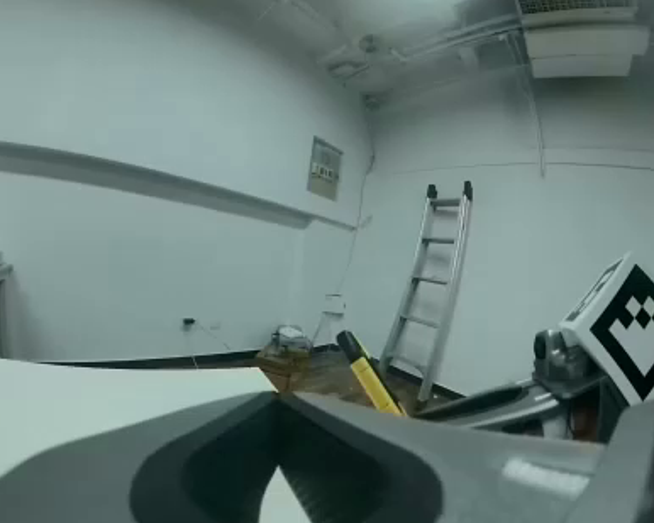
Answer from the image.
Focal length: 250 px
From the camera's point of view, which is nearer: point column 97, row 412 or point column 307, row 170? point column 97, row 412
Depth of point column 253, row 192 from the viewer? about 185 cm
In this picture, how far from the camera is point column 238, row 77? about 160 cm
Give me the direct distance from point column 307, row 170 to point column 253, row 192. about 60 cm
I'd like the distance from the camera to point column 297, row 374. about 184 cm
How far are point column 217, row 320 and point column 292, row 26 from each other? about 253 cm
What's the depth of point column 292, row 26 in this frame? about 167 cm
